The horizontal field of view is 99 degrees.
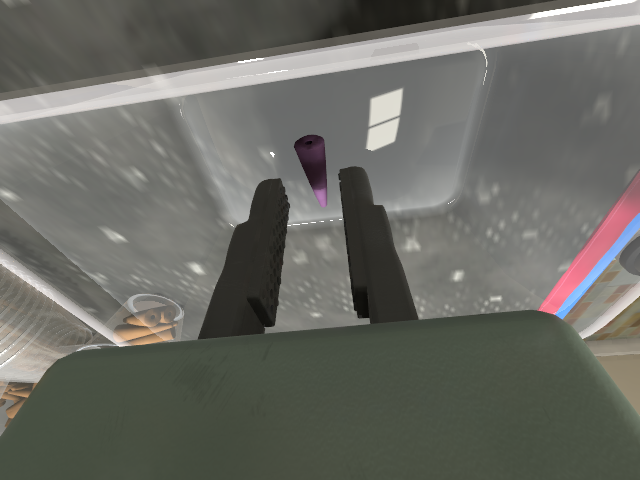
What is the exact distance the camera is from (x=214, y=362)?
0.138 ft

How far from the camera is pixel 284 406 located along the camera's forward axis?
0.04 metres

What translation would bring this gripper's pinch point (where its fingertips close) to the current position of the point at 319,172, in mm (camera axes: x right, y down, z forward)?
(3, 2, -3)

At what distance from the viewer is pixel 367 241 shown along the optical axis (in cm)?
7.7

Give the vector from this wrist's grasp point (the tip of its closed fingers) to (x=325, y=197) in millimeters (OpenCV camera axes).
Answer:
(6, 12, 13)

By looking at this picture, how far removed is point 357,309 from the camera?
7.4cm

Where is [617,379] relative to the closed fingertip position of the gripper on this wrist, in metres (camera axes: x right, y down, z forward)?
(1.829, 0.890, 1.531)

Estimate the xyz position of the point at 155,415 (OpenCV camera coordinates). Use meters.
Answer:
(-0.023, 0.024, 0.038)

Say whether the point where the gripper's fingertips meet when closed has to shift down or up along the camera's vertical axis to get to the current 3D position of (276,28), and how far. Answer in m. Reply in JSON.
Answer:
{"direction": "up", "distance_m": 0.044}

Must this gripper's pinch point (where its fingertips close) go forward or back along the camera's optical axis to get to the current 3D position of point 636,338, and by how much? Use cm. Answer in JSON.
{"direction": "forward", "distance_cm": 166.8}

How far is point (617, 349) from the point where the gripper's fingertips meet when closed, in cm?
265.0

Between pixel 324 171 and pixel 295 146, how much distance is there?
1.8cm

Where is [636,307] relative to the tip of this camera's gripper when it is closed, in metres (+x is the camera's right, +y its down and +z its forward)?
(1.806, 0.419, 1.412)

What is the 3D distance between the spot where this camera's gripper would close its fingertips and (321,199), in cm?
1.9

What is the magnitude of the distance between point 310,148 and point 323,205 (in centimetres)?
3.7

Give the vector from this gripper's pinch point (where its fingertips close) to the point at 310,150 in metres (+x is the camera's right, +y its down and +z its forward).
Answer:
(-0.001, -0.004, -0.013)

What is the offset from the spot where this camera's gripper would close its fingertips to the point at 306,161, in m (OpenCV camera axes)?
(-0.003, -0.001, -0.009)

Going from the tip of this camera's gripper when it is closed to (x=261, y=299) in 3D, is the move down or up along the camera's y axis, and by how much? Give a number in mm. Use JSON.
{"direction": "down", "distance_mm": 50}

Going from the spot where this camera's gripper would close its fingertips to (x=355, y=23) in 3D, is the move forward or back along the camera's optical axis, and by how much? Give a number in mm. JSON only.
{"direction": "back", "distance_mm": 30}
